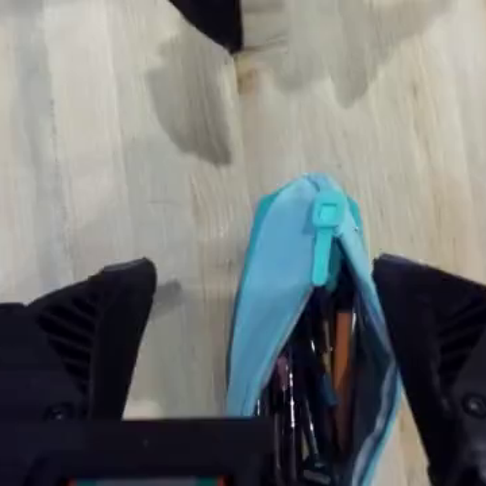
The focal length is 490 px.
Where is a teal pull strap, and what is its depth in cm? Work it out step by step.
Position in the image: (328, 208)
Opposite edges: (314, 284), (333, 191)
Size in the image = √((333 − 314)² + (284 − 191)²) = 95 px
Physical size ≈ 5.6 cm
Depth = focal length × physical size ÷ size in the image = 490 × 5.6 ÷ 95 = 28.9 cm
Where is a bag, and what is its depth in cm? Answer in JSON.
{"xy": [307, 243], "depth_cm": 29.3}
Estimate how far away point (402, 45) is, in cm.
40.6
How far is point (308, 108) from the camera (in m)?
0.390
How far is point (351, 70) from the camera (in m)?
0.397
